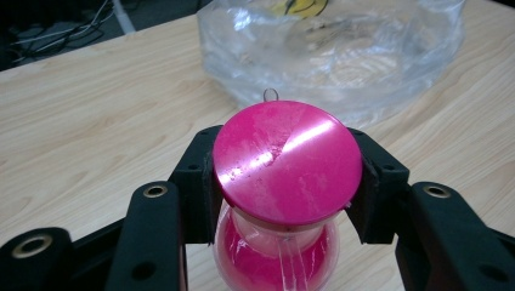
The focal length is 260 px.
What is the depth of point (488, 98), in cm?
32.2
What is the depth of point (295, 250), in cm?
9.2
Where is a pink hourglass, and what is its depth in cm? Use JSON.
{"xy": [287, 154], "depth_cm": 8.0}
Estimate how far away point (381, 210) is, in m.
0.08
